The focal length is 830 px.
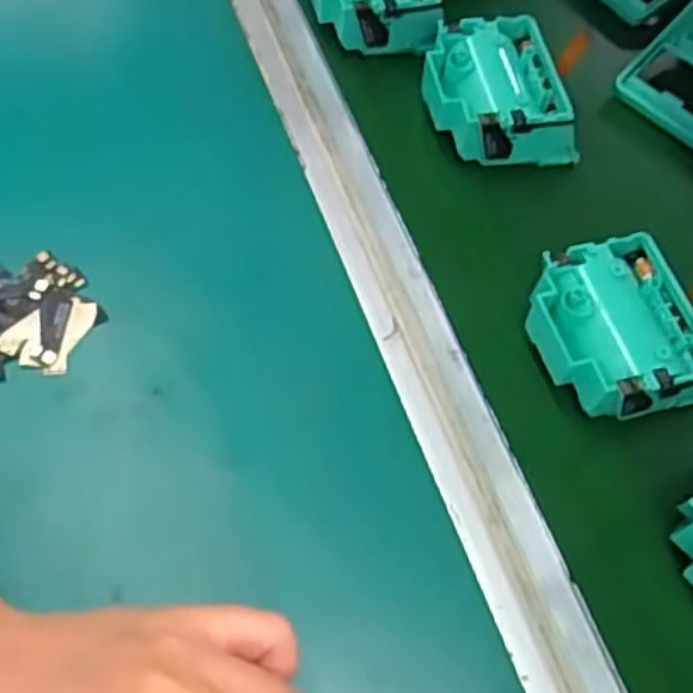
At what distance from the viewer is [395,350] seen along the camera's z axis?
38.6 cm

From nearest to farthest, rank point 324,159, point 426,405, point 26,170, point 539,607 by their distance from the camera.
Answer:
point 539,607
point 426,405
point 324,159
point 26,170

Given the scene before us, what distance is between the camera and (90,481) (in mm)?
334

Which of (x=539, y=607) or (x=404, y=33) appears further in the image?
(x=404, y=33)

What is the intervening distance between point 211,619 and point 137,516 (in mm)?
83

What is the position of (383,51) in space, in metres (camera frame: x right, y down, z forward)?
(0.020, -0.169, 0.477)

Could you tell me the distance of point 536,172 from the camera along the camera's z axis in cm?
46.2

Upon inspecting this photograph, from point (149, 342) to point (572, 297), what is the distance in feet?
0.628

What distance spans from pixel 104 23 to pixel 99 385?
27.5 cm

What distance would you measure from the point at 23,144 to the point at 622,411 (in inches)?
14.55

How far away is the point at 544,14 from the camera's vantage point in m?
0.553

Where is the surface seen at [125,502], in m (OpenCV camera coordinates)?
(-0.090, 0.063, 0.336)

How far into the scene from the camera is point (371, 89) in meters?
0.485

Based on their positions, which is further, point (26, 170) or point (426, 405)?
point (26, 170)

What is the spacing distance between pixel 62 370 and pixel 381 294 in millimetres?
151

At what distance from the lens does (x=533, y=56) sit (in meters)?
0.450

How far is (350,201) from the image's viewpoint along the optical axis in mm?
425

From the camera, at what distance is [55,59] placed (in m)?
0.509

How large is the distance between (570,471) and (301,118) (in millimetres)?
228

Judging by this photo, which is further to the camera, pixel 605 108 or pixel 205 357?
pixel 605 108

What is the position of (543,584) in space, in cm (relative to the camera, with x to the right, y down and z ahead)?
(7.9, 9.6, 34.3)

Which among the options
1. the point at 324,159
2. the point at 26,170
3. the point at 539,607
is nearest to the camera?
the point at 539,607

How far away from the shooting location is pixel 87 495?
1.087ft
